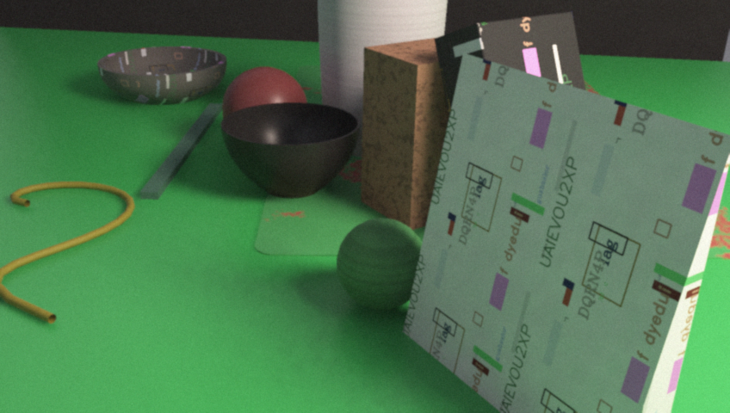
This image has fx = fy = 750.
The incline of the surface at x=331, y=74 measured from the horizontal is 87 deg.
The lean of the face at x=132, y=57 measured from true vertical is 8 deg.
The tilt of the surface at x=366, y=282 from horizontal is 88 deg.
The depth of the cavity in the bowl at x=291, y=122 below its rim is 4cm.
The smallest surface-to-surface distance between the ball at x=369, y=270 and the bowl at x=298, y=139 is 8cm.
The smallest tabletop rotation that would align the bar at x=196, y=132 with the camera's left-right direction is 88 deg.
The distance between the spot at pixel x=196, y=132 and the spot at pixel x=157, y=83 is 8cm.
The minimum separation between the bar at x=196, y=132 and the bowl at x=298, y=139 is 4cm.
